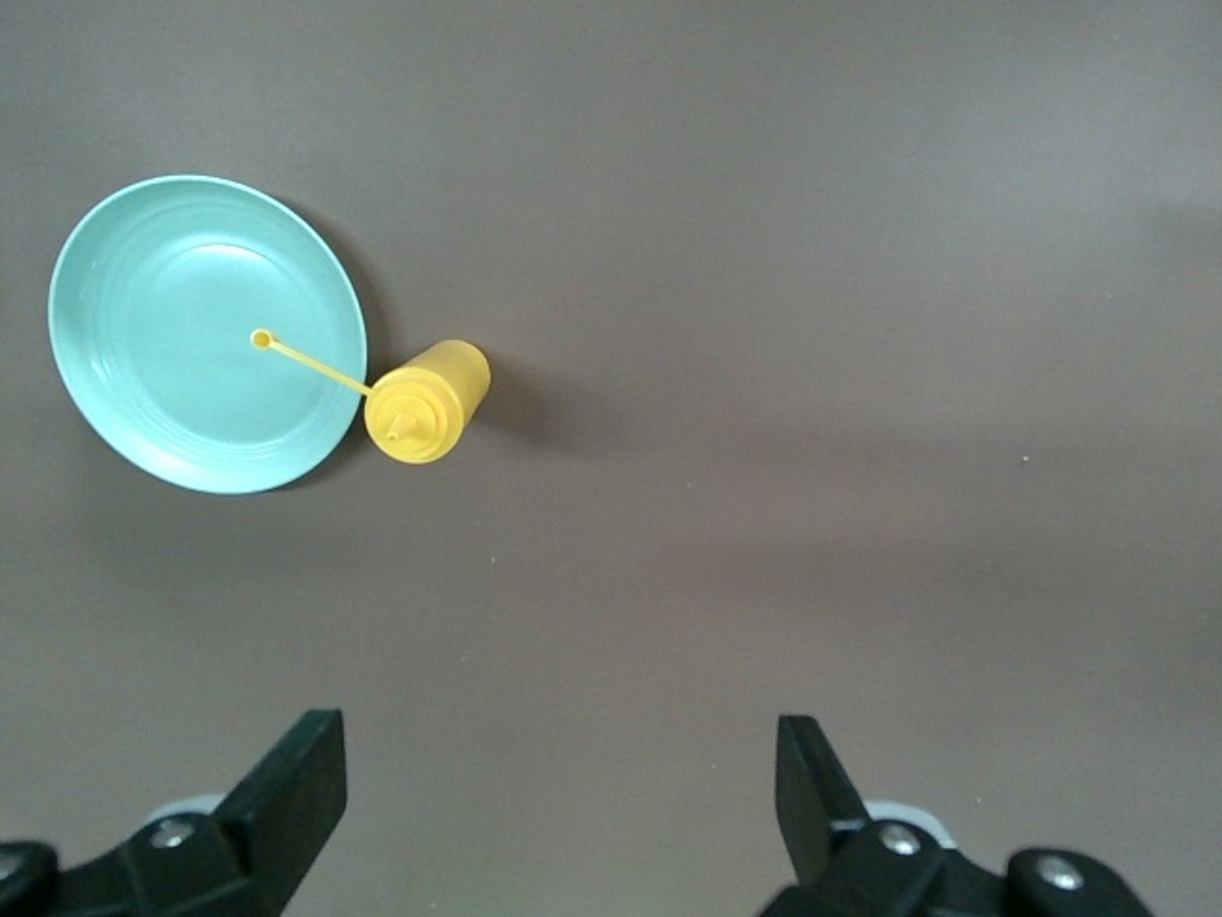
the mint green plate measured width:
0.196 metres
